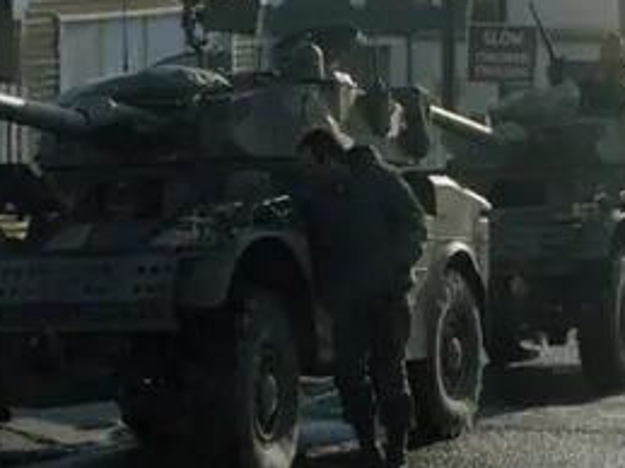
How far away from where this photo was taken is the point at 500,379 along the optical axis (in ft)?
56.9

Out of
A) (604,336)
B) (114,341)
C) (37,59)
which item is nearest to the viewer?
(114,341)

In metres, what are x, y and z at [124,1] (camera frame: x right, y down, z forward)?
(-2.12, -2.62, 27.73)

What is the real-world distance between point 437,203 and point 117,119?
7.25 feet

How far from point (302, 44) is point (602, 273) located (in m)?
3.94

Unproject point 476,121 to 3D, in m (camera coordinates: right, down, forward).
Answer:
(1.17, -0.80, 17.38)

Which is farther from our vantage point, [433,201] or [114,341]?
[433,201]

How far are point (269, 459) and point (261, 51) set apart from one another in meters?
17.0

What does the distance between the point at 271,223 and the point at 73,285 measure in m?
1.14

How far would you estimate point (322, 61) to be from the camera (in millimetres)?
13282

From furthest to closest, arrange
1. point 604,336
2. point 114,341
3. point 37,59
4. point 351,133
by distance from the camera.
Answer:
point 37,59 → point 604,336 → point 351,133 → point 114,341

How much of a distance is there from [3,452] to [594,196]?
5.71 m

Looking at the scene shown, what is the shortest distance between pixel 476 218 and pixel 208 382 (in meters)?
3.95

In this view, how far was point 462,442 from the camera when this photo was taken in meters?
13.5

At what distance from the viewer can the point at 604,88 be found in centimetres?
1794

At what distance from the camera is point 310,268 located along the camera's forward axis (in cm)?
1182

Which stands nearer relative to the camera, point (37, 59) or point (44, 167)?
point (44, 167)

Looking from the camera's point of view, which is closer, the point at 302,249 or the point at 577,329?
the point at 302,249

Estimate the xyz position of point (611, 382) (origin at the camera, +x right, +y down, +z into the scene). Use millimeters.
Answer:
(2014, 1000, 16415)

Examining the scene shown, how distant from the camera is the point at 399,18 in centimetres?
4926

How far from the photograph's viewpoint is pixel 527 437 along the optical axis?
44.9 feet

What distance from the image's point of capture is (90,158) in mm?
12399

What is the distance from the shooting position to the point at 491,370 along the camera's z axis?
1792 centimetres
